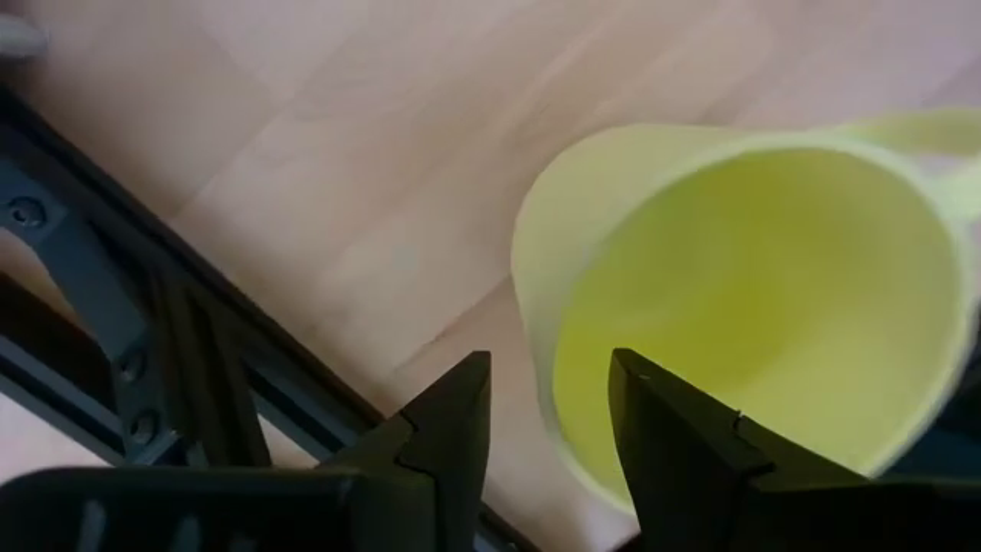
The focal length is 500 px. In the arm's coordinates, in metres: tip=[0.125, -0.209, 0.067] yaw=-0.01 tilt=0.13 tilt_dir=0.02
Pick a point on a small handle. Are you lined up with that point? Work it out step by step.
Small handle: pixel (938, 131)
Going straight down, the gripper lands at: (540, 367)
Error right in the picture ≈ 0.156 m
Error up in the picture ≈ 0.046 m
Picture right, in the arm's axes = (cos(yaw), sin(yaw)) = (cos(-0.01), sin(-0.01)) = (1.000, -0.010)
Picture up, in the arm's axes = (-sin(yaw), cos(yaw)) = (0.010, 1.000)
Move = error right * picture right + error up * picture up = 0.156 * (1.000, -0.010) + 0.046 * (0.010, 1.000) = (0.156, 0.044) m
New position = tip + move = (0.125, -0.209) + (0.156, 0.044) = (0.281, -0.165) m
Distance to move = sqrt(0.156^2 + 0.044^2) = 0.162 m
Lined up (within 0.02 m)? 0.162 >= 0.02, so no
